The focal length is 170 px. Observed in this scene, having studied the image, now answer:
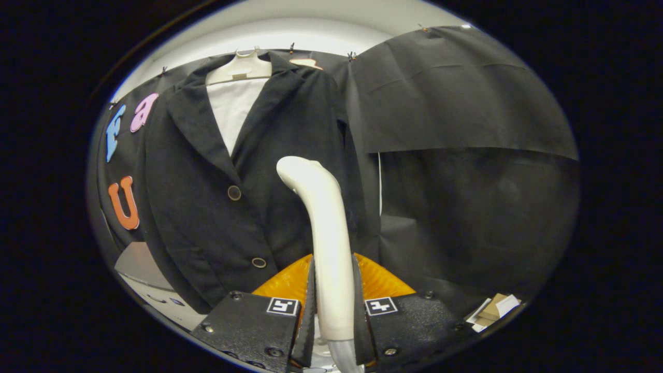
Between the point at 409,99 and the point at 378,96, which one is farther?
the point at 378,96

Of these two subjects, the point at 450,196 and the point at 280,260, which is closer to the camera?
the point at 280,260

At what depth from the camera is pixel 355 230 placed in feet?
1.04

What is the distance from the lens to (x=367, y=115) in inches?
30.04

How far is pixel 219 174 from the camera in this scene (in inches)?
7.35

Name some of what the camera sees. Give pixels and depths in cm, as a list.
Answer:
- steamer (323, 228): 12.8 cm
- jacket (207, 207): 18.1 cm

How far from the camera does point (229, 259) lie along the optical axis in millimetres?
191

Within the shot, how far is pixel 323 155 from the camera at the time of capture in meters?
0.27

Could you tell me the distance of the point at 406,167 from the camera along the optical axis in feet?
2.38

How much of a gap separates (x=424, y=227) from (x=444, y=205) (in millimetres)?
189

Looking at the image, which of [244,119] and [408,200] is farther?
[408,200]

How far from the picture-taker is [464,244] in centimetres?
52.0

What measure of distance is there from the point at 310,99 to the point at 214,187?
230mm

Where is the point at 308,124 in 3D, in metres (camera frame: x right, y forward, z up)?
(-0.047, 0.259, 0.124)

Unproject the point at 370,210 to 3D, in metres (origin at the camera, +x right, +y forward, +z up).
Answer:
(0.192, 0.914, -0.137)

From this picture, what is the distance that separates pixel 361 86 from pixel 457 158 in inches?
26.24

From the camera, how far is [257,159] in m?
0.23

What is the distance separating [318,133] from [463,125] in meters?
0.47
